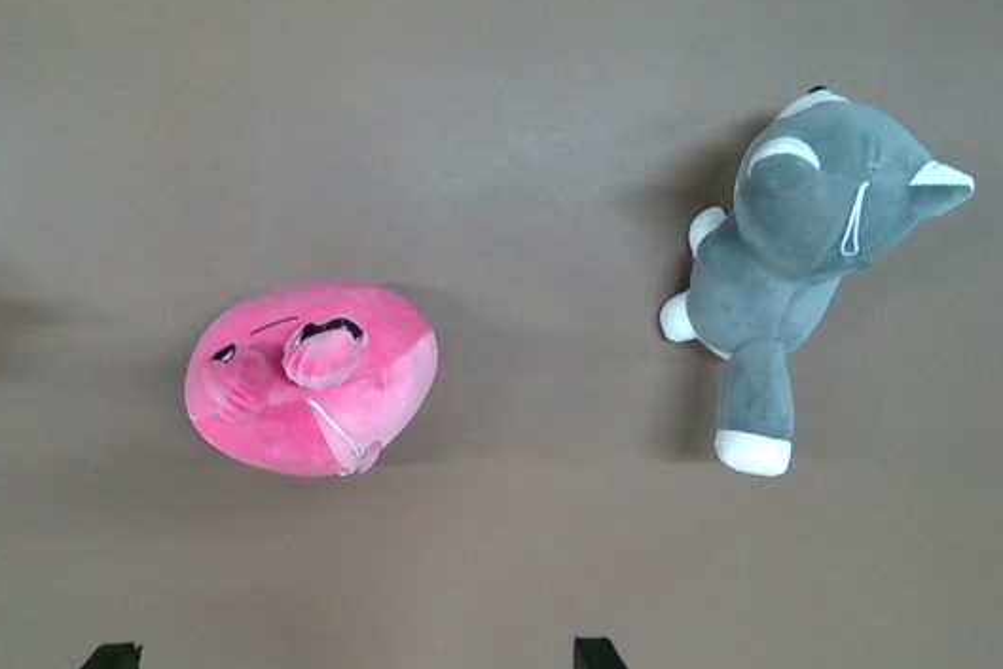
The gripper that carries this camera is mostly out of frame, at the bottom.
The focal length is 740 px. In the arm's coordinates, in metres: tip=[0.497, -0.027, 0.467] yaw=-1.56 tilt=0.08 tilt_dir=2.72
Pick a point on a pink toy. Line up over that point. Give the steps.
Pink toy: at (311, 372)
Spot straight below the gripper: (402, 375)
Gap right in the image ≈ -0.053 m
Gap up in the image ≈ 0.016 m
Image right, in the arm's axes = (cos(yaw), sin(yaw)) = (cos(-1.56), sin(-1.56)) = (0.011, -1.000)
Image up, in the arm's axes = (-sin(yaw), cos(yaw)) = (1.000, 0.011)
Move = gap right × image right + gap up × image up = -0.053 × (0.011, -1.000) + 0.016 × (1.000, 0.011) = (0.015, 0.053) m
New position = tip + move = (0.497, -0.027) + (0.015, 0.053) = (0.512, 0.026) m
Length of the move = √(0.015² + 0.053²) = 0.055 m
Lined up before the move (within 0.02 m)? 0.055 ≥ 0.02, so no
